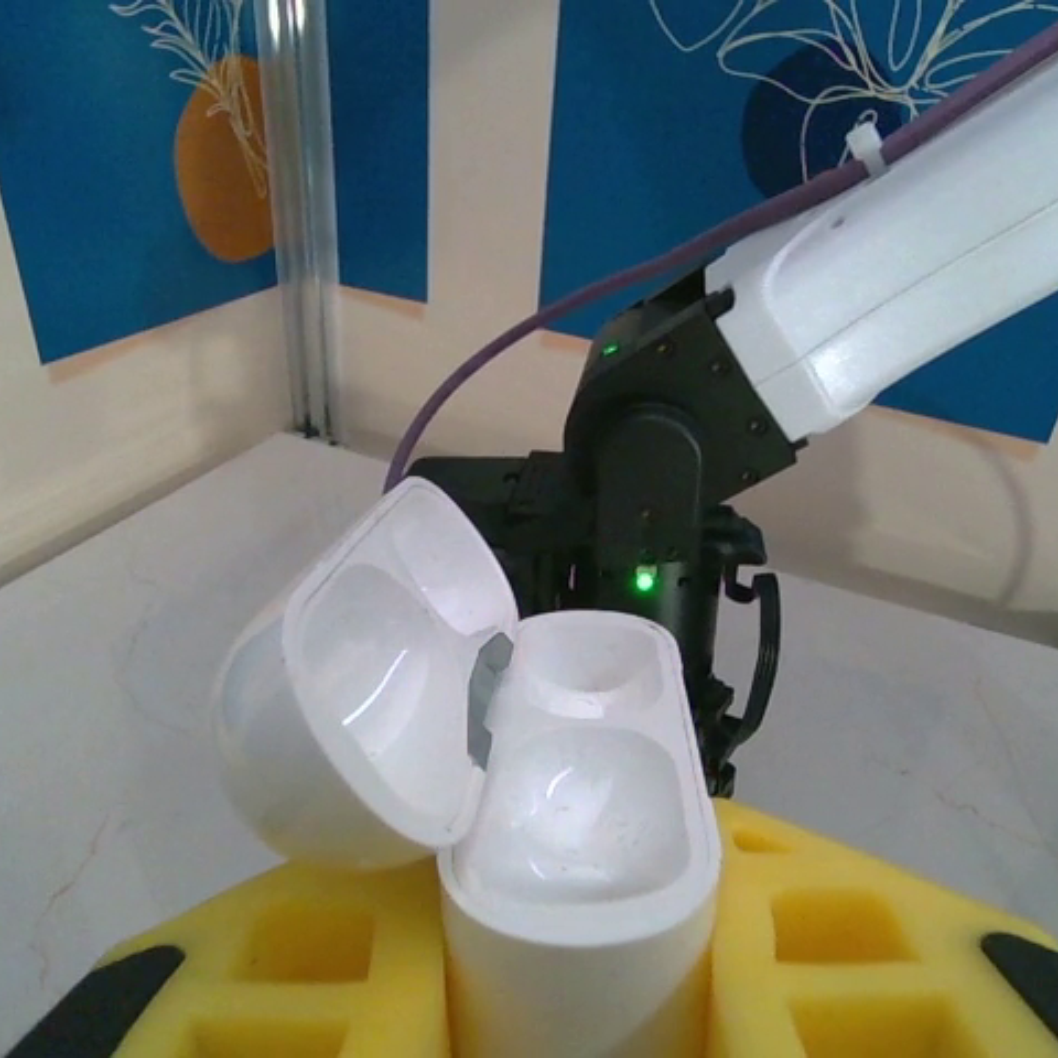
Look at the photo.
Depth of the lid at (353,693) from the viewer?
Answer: Around 2.8in.
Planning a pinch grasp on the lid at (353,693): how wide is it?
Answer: 0.9in wide.
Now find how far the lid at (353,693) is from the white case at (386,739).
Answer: Somewhere around 0.2in.
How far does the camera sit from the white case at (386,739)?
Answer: Close to 2.8in.
